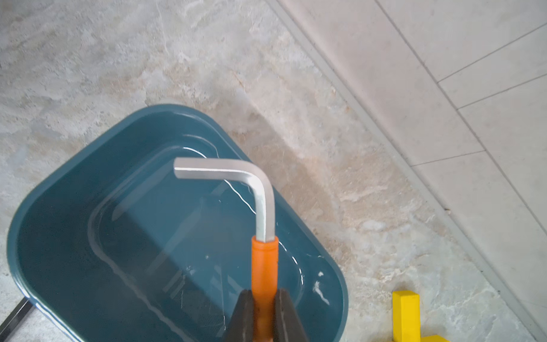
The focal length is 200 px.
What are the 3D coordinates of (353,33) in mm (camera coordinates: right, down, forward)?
(88, -141, 234)

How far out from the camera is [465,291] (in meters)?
0.310

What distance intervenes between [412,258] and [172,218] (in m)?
0.317

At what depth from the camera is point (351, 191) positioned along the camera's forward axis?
0.273 m

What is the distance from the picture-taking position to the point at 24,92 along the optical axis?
0.605ft

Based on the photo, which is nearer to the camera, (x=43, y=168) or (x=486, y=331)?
(x=43, y=168)

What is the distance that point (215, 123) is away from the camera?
0.540 feet

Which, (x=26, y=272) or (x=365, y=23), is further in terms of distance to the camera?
(x=365, y=23)

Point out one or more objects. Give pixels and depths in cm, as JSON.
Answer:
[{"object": "orange hex key", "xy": [264, 263], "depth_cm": 7.8}, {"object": "storage box", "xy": [61, 257], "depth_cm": 15.2}]

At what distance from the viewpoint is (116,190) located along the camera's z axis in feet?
0.607

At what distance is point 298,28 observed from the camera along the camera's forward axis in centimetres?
26.2

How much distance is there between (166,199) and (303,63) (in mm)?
233

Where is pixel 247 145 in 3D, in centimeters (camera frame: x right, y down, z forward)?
(-3.2, -2.7, 24.1)

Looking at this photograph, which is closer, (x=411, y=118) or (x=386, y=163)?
(x=411, y=118)

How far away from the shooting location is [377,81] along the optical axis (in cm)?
25.5

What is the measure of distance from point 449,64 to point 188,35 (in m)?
0.274

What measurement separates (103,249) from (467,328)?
0.488m

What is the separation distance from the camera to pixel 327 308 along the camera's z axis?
19.4cm
